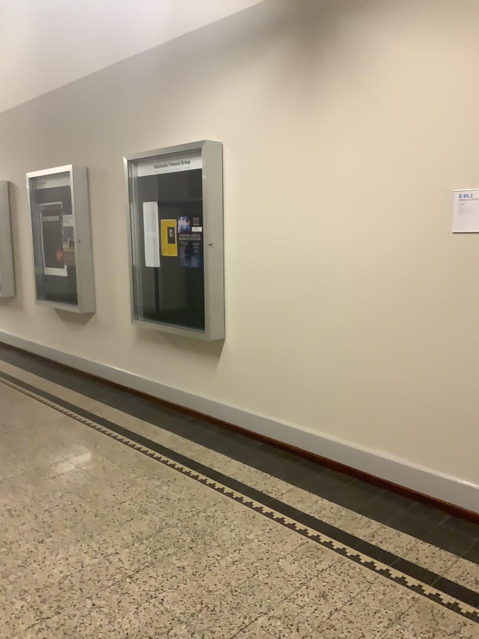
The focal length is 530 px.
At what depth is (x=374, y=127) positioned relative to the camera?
3.03 metres

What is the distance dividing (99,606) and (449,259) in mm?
2343

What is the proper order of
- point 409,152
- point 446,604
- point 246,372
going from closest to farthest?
1. point 446,604
2. point 409,152
3. point 246,372

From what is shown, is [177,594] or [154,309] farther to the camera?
[154,309]

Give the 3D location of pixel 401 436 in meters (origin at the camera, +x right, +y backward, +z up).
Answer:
(0.96, -3.15, -0.73)

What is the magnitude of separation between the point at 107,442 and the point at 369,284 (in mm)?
2220

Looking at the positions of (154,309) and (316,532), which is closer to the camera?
(316,532)

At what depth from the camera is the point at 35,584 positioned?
7.81 ft

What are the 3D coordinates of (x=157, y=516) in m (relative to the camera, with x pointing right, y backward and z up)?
(-0.44, -2.91, -1.12)

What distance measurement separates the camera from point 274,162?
3.60 metres

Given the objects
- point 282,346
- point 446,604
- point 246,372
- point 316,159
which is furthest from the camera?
point 246,372

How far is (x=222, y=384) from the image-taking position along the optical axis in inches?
167

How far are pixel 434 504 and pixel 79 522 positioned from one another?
1.95m

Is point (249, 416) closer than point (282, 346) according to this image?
No

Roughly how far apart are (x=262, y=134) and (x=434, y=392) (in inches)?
79.7

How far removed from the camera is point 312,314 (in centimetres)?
352

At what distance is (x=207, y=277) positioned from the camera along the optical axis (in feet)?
13.2

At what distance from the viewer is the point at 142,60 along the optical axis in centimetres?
459

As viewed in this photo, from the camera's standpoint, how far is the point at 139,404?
478 cm

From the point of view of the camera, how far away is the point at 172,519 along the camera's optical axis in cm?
288

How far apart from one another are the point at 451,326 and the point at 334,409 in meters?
0.98

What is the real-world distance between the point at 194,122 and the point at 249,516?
2887 millimetres

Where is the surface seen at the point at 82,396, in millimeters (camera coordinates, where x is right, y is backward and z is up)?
(-1444, -4926, -780)
